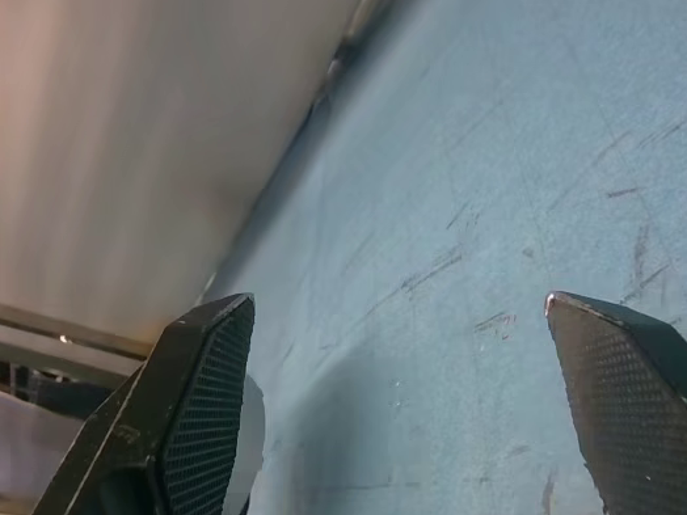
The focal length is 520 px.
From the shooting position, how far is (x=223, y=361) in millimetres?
85

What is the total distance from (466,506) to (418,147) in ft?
0.631

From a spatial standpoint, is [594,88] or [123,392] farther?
[594,88]

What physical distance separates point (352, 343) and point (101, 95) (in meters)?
0.428

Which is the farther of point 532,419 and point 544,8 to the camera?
point 544,8

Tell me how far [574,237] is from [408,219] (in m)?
0.118

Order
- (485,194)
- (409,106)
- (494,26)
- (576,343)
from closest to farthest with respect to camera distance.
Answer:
1. (576,343)
2. (485,194)
3. (494,26)
4. (409,106)

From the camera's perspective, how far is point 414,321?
0.226 metres

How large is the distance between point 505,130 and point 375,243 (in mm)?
104

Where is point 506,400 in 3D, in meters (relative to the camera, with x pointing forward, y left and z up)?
(0.160, -0.050, -0.044)

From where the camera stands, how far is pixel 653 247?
5.29 inches

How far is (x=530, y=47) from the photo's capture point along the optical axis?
22.1 centimetres

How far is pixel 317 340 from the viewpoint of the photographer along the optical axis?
318mm

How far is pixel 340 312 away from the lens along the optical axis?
0.988 feet

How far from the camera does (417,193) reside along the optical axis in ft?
0.892

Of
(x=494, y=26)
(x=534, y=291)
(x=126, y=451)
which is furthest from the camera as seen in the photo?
(x=494, y=26)

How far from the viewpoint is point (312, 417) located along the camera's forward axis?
0.920 feet

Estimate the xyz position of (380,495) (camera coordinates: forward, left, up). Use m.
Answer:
(0.199, -0.014, -0.091)

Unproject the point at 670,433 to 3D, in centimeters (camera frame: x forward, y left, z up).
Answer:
(6.7, -4.2, -2.3)

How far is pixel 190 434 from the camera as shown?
0.227 feet

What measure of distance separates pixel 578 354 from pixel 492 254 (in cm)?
10.3

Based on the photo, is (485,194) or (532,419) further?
(485,194)

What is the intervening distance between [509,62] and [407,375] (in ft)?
0.480
